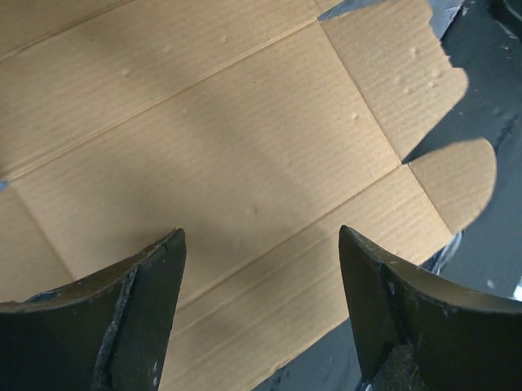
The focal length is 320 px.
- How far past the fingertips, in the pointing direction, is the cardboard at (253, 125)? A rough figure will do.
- Approx. 5 centimeters.
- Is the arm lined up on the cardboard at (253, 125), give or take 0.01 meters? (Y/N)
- N.
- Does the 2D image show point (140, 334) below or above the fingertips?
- Below.
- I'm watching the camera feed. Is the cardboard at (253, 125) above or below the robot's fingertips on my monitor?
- Above.
